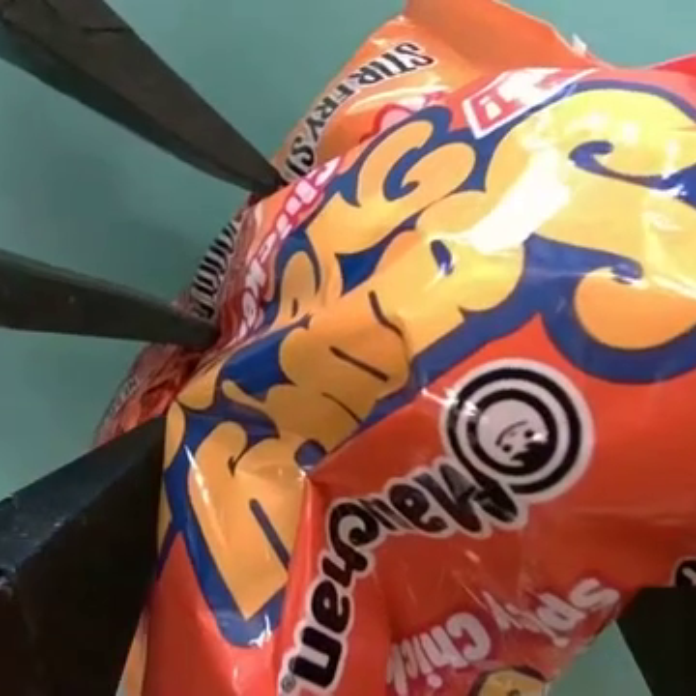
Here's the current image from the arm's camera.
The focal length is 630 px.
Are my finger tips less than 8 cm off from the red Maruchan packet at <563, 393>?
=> Yes.
